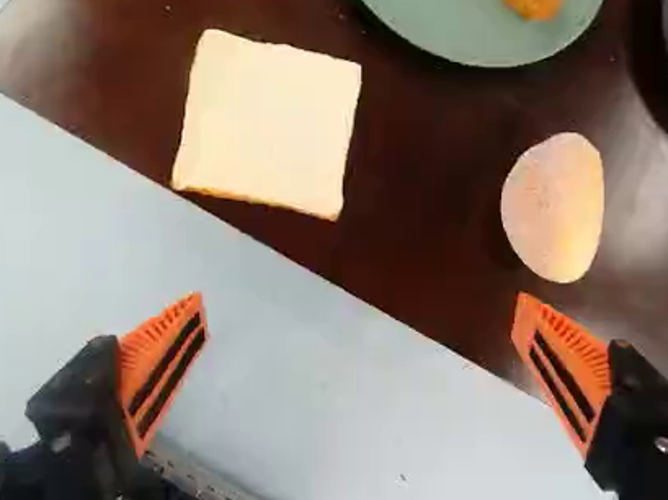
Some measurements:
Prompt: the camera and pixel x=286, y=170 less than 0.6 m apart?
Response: Yes

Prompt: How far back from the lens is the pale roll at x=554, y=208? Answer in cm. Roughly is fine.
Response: The pale roll at x=554, y=208 sits 25 cm from the camera.

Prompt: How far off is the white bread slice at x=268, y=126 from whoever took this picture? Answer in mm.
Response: In camera coordinates, the white bread slice at x=268, y=126 has a depth of 259 mm.

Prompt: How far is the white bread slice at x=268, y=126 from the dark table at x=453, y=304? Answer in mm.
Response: The distance from the white bread slice at x=268, y=126 to the dark table at x=453, y=304 is 185 mm.

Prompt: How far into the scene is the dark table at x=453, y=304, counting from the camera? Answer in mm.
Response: From the viewpoint of this photo, the dark table at x=453, y=304 is 290 mm away.

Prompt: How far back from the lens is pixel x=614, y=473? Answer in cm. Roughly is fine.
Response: The camera is separated from pixel x=614, y=473 by 11 cm.

